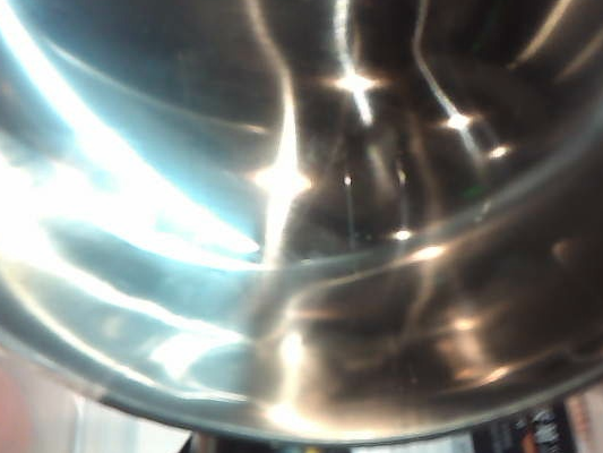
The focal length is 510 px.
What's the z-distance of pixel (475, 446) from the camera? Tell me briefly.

That's 8.6 in.

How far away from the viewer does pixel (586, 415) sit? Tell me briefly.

8.4 in from the camera.

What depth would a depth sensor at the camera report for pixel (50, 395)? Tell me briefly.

That's 9.0 in.

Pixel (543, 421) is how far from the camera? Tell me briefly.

Roughly 8.3 in.

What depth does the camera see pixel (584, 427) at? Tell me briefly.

8.3 in or so.

